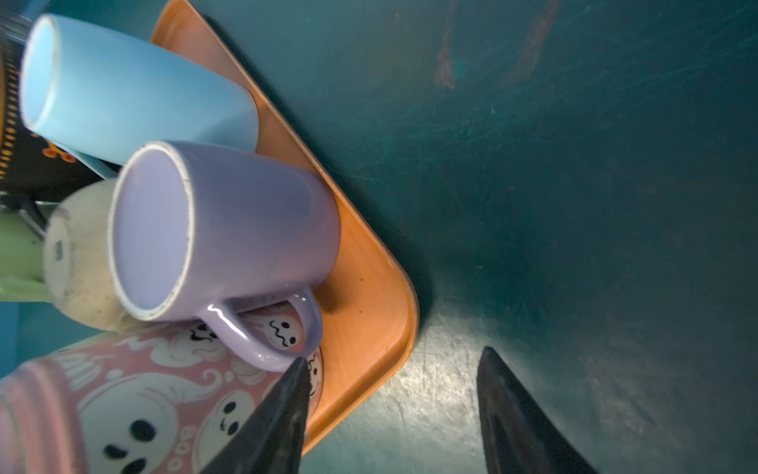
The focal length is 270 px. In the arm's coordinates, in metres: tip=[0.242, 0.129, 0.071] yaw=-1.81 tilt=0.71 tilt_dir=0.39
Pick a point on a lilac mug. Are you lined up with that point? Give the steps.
Lilac mug: pixel (225, 221)
Spot straight below the gripper: (427, 322)
Offset right in the picture: about -0.064 m
Offset up in the picture: about 0.049 m
Picture right, in the arm's axes = (cos(yaw), sin(yaw)) = (cos(-1.81), sin(-1.81)) = (-0.237, -0.972)
Picture up, in the arm's axes = (-sin(yaw), cos(yaw)) = (0.972, -0.237)
Move = offset right * picture right + offset up * picture up = -0.064 * (-0.237, -0.972) + 0.049 * (0.972, -0.237) = (0.063, 0.051) m
Goal = tip + move = (0.242, 0.129) + (0.063, 0.051) = (0.305, 0.180) m
Length of the move = sqrt(0.063^2 + 0.051^2) = 0.081 m
Lined up (within 0.02 m)? 0.081 >= 0.02, so no
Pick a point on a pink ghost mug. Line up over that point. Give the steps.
Pink ghost mug: pixel (140, 402)
Spot straight below the gripper: (427, 322)
Offset right in the picture: about -0.080 m
Offset up in the picture: about -0.013 m
Picture right, in the arm's axes = (cos(yaw), sin(yaw)) = (cos(-1.81), sin(-1.81)) = (-0.237, -0.972)
Picture up, in the arm's axes = (-sin(yaw), cos(yaw)) = (0.972, -0.237)
Move = offset right * picture right + offset up * picture up = -0.080 * (-0.237, -0.972) + (-0.013) * (0.972, -0.237) = (0.006, 0.081) m
Goal = tip + move = (0.242, 0.129) + (0.006, 0.081) = (0.248, 0.210) m
Length of the move = sqrt(0.006^2 + 0.081^2) = 0.081 m
Lined up before the move (within 0.02 m)? 0.081 >= 0.02, so no
